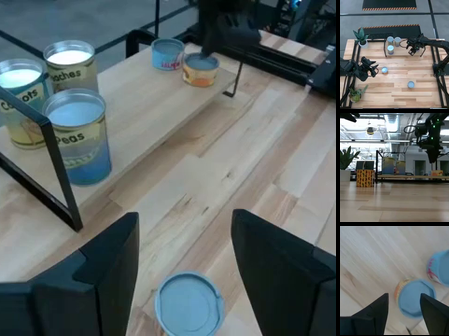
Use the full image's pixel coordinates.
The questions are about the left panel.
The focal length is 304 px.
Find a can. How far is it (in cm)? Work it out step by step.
Position in the image: (187, 303)
Edges: (154, 303), (223, 303)
Size in the image = 223 - 154 = 69 px
Real size ≈ 6.5 cm
Depth = focal length · real size / size in the image = 304 · 6.5 / 69 = 28.6 cm
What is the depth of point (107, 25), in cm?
279.8
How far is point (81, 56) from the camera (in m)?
0.408
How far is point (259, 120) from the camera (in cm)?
55.9
